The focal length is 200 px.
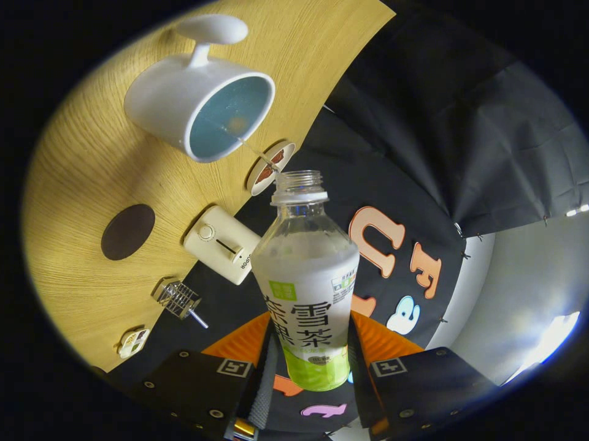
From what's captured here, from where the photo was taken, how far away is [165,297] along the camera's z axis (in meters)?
0.36

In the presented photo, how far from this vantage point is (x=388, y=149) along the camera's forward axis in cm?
87.6

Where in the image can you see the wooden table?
(94,166)

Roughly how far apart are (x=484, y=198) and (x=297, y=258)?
4.170 feet

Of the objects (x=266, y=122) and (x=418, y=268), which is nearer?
(x=266, y=122)

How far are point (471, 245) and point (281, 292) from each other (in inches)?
73.01

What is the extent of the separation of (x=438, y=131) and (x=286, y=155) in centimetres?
70.7

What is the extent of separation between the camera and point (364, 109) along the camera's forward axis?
74.2 cm

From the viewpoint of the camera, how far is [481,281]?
1.25 m

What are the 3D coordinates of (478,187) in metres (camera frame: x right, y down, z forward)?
(0.979, -0.223, 0.731)

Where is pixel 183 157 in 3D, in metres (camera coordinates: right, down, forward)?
(-0.132, -0.085, 0.201)

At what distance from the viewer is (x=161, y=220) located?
24.7 cm

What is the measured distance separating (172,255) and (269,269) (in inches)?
14.41

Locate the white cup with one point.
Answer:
(200, 106)

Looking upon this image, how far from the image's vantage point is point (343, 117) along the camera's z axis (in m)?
0.83

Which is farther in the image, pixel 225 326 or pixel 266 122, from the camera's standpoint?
pixel 225 326

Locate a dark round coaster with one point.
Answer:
(127, 231)

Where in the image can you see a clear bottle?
[309,269]

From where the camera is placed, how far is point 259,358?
77 millimetres

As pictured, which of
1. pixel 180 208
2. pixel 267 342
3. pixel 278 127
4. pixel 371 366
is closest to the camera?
pixel 371 366

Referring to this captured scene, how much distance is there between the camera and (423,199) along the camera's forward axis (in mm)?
989
